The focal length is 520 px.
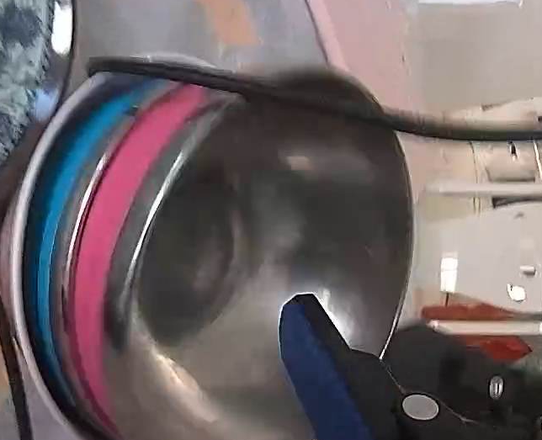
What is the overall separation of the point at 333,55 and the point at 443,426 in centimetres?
34.0

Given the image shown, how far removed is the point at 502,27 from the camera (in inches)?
54.55

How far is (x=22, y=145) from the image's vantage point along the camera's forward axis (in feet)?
0.50

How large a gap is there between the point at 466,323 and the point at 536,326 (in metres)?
0.19

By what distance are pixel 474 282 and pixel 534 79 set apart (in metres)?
0.79

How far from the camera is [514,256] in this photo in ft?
3.98

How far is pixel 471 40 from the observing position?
4.820ft

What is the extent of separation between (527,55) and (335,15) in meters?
1.41

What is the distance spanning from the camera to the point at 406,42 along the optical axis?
0.51 metres

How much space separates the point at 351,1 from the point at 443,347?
0.33m

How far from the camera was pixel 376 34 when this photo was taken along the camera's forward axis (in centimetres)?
44.3

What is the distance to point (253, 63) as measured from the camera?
0.30 m

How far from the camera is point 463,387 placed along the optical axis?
0.15m

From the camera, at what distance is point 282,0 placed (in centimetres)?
33.4

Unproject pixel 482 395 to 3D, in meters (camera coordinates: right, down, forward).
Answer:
(0.071, 0.056, 0.151)

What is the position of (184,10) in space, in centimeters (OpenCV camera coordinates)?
(-4.1, -10.8, 25.0)

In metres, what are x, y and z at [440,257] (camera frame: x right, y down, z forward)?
(0.464, 0.107, 1.352)
